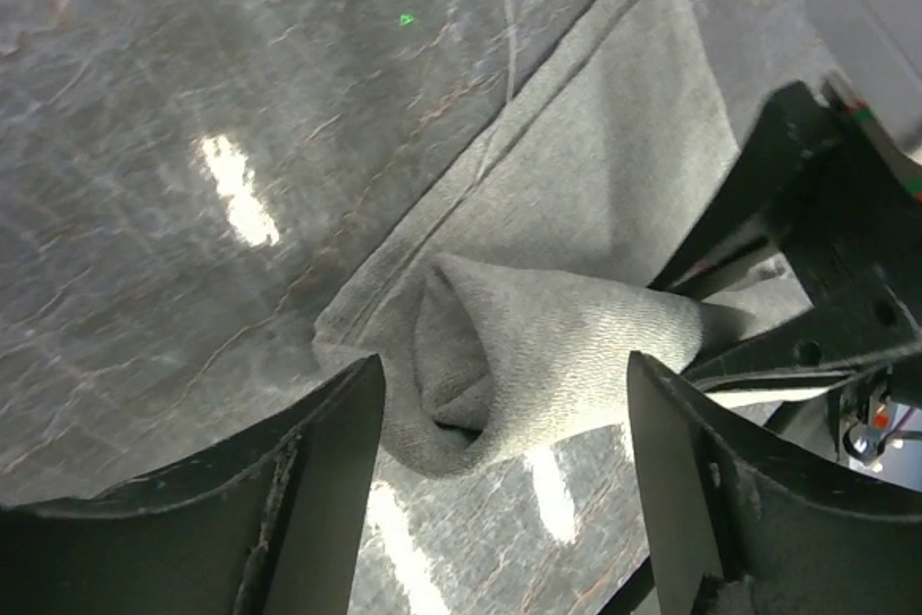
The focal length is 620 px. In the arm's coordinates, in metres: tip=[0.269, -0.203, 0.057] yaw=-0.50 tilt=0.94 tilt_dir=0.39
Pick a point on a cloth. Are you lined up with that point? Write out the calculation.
Cloth: at (504, 306)
Going straight down, the gripper lands at: (394, 330)
Error right in the image ≈ 0.016 m
Error up in the image ≈ 0.010 m
Image right, in the arm's axes = (cos(yaw), sin(yaw)) = (cos(-0.50), sin(-0.50)) = (0.878, -0.479)
Image up, in the arm's axes = (-sin(yaw), cos(yaw)) = (0.479, 0.878)
Move = error right * image right + error up * image up = 0.016 * (0.878, -0.479) + 0.010 * (0.479, 0.878) = (0.019, 0.001) m
Target = tip + move = (0.269, -0.203) + (0.019, 0.001) = (0.288, -0.202) m
Length of the move = sqrt(0.019^2 + 0.001^2) = 0.019 m
Lined up (within 0.02 m)? 0.019 < 0.02, so yes
